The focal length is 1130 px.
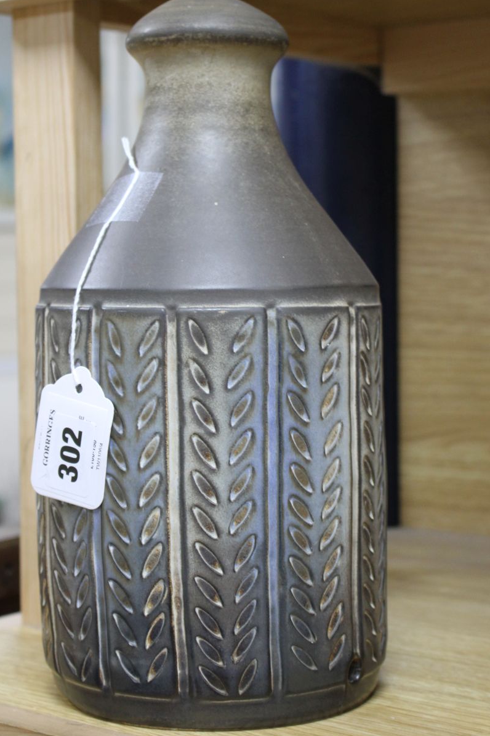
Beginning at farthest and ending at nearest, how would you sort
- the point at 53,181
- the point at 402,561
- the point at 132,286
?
1. the point at 402,561
2. the point at 53,181
3. the point at 132,286

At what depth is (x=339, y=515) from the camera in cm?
67

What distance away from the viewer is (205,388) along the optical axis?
2.06 feet

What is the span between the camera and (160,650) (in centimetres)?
65

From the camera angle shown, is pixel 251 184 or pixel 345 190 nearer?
pixel 251 184

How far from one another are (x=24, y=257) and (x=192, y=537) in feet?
1.04

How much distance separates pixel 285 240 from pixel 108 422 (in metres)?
0.15

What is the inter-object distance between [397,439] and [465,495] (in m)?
0.10

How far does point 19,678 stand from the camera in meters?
0.76

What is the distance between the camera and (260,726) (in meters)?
0.66

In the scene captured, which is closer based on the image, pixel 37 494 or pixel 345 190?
pixel 37 494

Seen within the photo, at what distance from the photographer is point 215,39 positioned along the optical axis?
670 millimetres

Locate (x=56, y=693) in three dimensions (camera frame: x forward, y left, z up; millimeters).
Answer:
(732, 121, -208)

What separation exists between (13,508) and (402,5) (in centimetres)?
100

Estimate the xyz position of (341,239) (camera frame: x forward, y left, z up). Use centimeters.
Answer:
(70, -6, 8)

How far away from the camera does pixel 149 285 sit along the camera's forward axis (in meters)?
0.63

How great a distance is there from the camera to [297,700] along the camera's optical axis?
0.67 meters

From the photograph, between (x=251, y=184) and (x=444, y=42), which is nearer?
(x=251, y=184)

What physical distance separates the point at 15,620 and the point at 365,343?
1.35 feet

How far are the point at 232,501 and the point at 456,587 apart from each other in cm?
42

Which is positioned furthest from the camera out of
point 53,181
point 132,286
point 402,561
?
point 402,561

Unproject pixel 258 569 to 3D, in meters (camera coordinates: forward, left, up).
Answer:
(0.64, -0.01, -0.11)

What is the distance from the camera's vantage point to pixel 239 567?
0.64m
